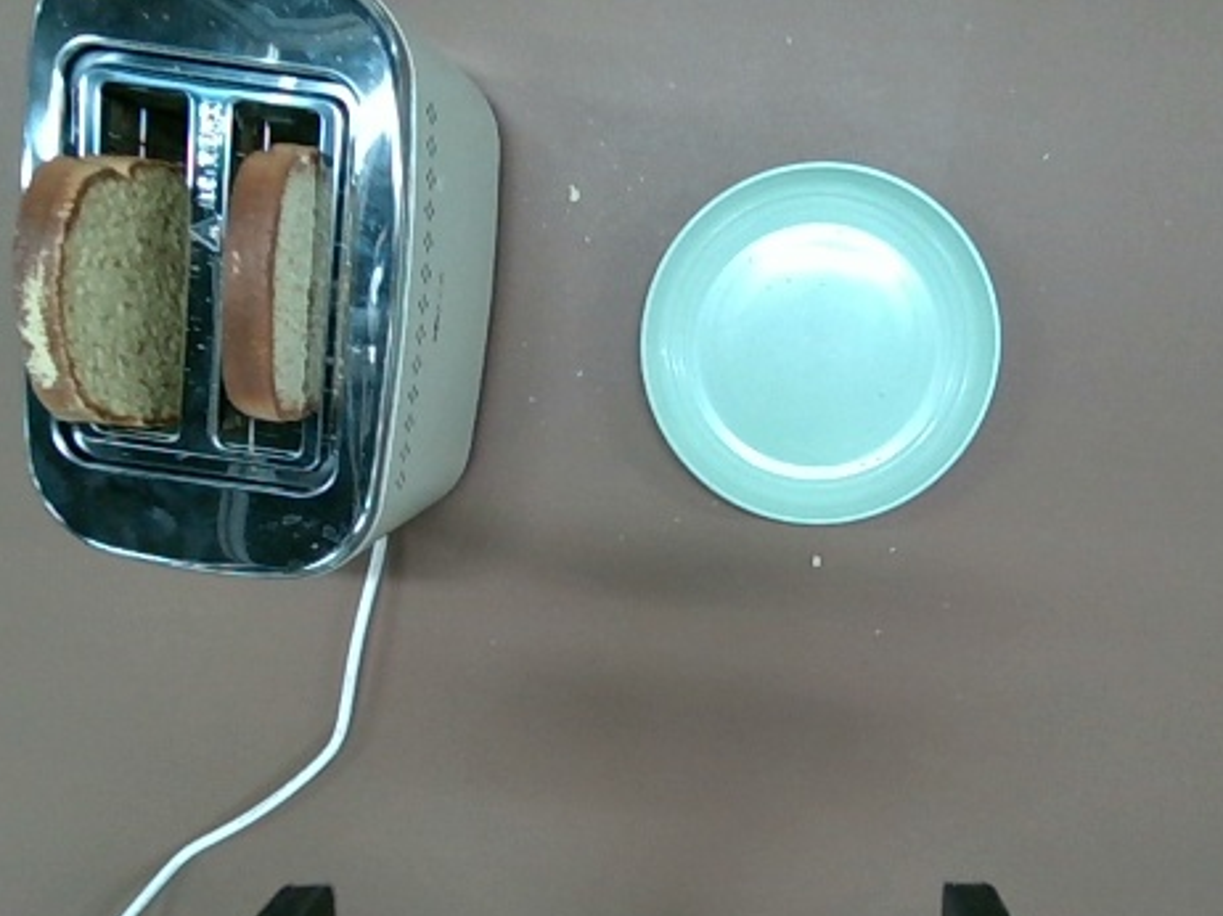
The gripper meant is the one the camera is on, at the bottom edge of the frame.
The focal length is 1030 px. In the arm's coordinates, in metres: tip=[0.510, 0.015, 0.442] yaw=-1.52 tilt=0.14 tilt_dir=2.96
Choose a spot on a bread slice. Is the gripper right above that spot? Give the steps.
Bread slice: pixel (101, 226)
Spot straight below the gripper: (714, 454)
Error right in the image ≈ -0.223 m
Error up in the image ≈ 0.123 m
Image right, in the arm's axes = (cos(yaw), sin(yaw)) = (cos(-1.52), sin(-1.52)) = (0.051, -0.999)
Image up, in the arm's axes = (-sin(yaw), cos(yaw)) = (0.999, 0.051)
Move = error right · image right + error up · image up = -0.223 · (0.051, -0.999) + 0.123 · (0.999, 0.051) = (0.112, 0.229) m
Target = tip + move = (0.510, 0.015) + (0.112, 0.229) = (0.622, 0.244) m
Distance to move = √(0.112² + 0.229²) = 0.255 m
Lined up (within 0.02 m)? 0.255 ≥ 0.02, so no
